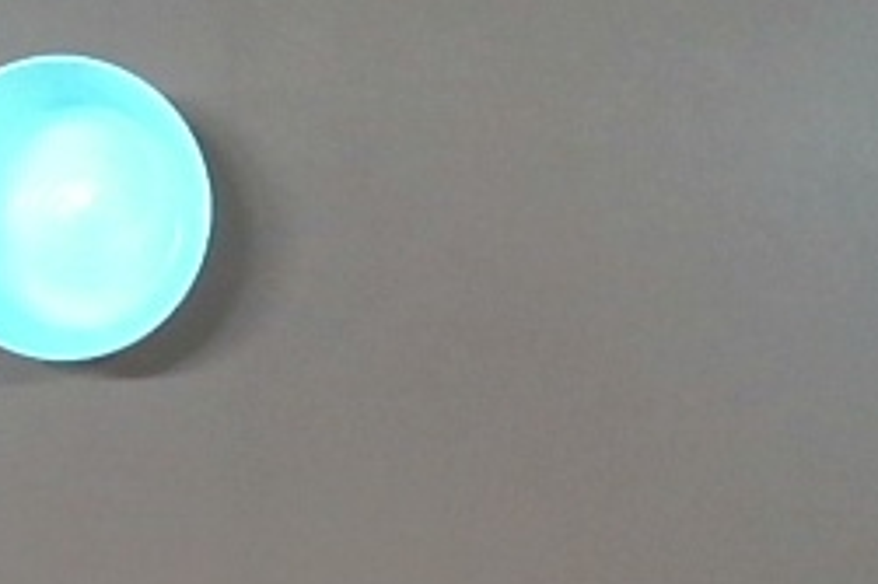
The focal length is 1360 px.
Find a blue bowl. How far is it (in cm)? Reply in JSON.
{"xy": [57, 180], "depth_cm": 57.0}
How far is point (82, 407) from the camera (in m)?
0.585
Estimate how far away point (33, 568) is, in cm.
59.2
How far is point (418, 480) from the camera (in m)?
0.581
